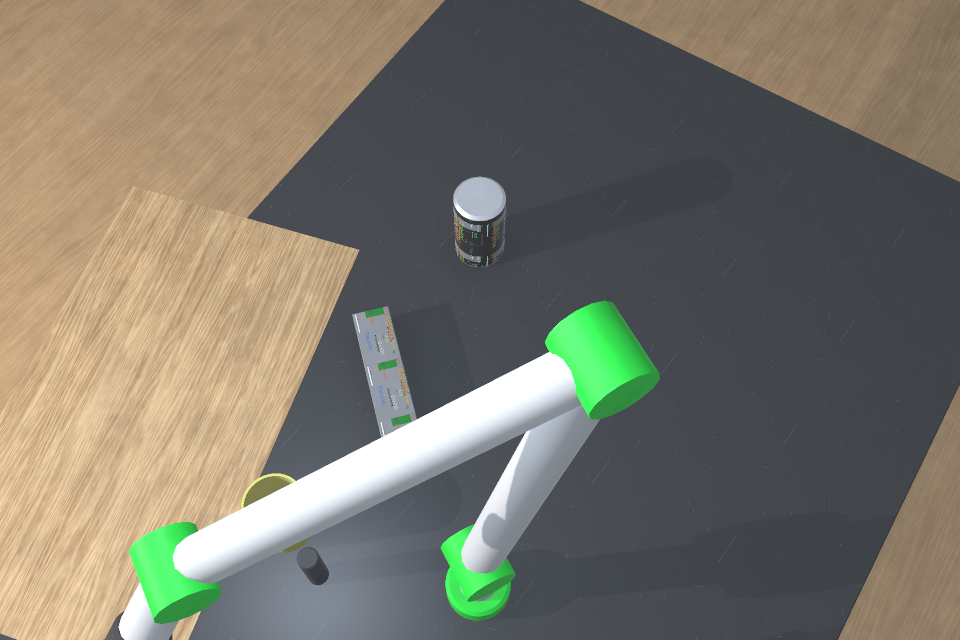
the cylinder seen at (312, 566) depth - 1.1 metres
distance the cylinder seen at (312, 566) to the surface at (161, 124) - 1.4 metres
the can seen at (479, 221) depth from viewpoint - 1.2 metres
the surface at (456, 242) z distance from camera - 1.3 metres
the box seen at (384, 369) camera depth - 1.2 metres
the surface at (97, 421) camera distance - 1.2 metres
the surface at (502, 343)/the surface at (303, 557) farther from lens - the surface at (502, 343)
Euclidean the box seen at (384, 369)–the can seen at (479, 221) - 0.2 metres
